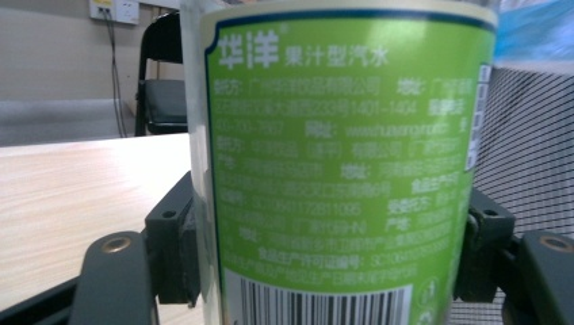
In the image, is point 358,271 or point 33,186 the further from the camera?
point 33,186

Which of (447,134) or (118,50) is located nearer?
(447,134)

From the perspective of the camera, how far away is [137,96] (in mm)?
956

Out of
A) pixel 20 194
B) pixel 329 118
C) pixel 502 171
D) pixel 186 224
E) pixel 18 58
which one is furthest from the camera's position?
pixel 18 58

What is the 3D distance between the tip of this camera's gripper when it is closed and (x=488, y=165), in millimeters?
132

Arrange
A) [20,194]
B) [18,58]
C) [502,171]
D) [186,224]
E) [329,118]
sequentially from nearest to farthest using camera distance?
[329,118] → [186,224] → [502,171] → [20,194] → [18,58]

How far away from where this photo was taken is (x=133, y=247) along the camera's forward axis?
0.065 meters

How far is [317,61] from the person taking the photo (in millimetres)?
45

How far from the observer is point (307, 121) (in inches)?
1.85

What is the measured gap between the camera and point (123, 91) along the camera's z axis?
4.416 feet

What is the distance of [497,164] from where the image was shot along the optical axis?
0.174m

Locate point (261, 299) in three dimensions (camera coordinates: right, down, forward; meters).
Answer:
(-0.005, 0.027, 0.057)

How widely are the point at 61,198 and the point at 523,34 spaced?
38.1cm

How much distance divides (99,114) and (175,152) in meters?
1.324

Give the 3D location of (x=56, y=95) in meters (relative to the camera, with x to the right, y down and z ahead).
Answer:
(-0.955, -0.277, 1.208)

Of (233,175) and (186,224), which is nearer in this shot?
(233,175)

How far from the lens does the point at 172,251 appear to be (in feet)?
0.235

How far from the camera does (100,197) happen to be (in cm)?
30.1

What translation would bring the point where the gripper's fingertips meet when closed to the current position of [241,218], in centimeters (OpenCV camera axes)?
(-1.9, 0.4, -5.7)

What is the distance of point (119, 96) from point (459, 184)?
153.3cm

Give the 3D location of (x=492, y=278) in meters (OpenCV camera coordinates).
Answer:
(0.052, 0.029, 0.073)

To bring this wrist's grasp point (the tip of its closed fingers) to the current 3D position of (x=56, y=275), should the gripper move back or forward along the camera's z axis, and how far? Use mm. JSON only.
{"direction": "forward", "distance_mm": 110}

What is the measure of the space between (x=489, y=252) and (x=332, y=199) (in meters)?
0.051

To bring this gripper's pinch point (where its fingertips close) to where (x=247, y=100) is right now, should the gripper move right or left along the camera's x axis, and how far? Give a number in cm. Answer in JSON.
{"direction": "left", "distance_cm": 1.7}

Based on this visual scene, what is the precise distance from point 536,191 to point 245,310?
171 mm

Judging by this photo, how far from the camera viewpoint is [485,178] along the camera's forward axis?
181 mm

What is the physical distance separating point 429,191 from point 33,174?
1.261ft
